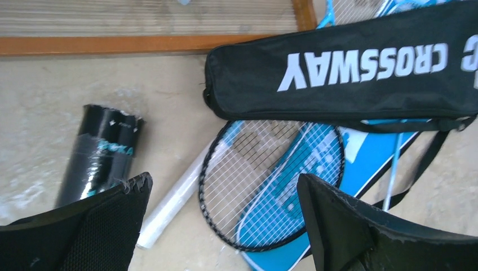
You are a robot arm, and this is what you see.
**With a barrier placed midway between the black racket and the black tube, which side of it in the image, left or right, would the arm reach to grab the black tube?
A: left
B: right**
A

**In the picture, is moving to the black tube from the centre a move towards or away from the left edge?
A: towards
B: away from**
A

